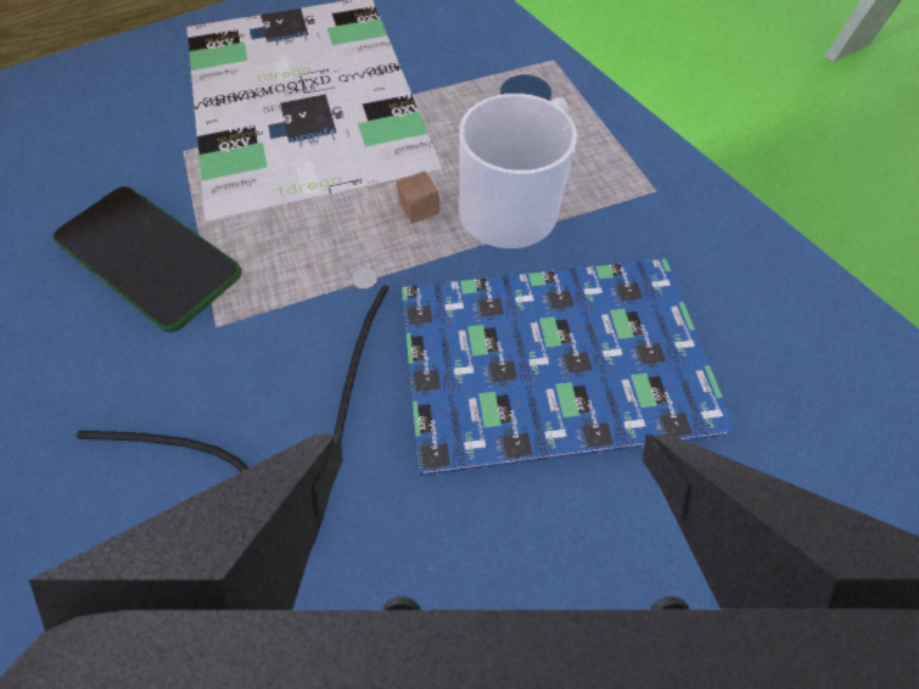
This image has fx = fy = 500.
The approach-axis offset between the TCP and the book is 207 millimeters.
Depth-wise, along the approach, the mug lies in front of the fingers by 330 millimeters.
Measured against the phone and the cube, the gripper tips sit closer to the cube.
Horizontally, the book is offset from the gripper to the right.
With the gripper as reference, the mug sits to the right.
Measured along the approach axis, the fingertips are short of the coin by 271 millimeters.
